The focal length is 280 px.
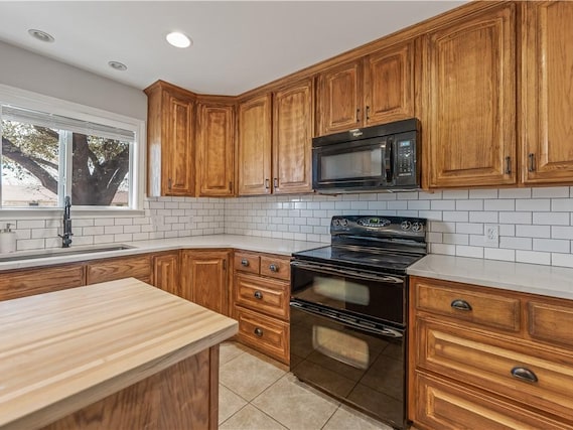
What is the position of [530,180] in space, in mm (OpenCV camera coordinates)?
(1311, -185, 1471)

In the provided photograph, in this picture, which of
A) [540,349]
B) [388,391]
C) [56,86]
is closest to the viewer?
[540,349]

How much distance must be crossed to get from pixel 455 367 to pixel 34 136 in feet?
10.8

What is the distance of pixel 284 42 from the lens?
1994mm

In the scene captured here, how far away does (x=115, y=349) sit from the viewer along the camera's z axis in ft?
2.11

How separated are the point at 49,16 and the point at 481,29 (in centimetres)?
262

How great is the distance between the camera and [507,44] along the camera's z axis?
153 centimetres

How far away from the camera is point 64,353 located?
0.63 m

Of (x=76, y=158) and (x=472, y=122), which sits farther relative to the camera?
(x=76, y=158)

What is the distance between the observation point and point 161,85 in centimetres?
261

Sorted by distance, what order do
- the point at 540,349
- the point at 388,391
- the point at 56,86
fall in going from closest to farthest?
the point at 540,349 < the point at 388,391 < the point at 56,86

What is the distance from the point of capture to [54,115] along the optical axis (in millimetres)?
2294

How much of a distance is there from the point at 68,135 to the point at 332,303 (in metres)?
2.58

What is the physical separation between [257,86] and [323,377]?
2.55m

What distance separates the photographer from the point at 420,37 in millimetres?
1810

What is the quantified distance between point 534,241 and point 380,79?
1.45 metres

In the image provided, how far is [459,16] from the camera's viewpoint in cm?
165

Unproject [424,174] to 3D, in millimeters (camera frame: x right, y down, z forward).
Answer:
(900, -263, 1790)

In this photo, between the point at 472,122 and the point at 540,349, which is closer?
the point at 540,349

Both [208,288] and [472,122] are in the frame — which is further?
[208,288]

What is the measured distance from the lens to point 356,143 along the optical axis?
198 centimetres

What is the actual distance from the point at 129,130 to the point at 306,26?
6.39 ft

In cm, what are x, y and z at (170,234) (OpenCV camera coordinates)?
(-125, 21, 302)
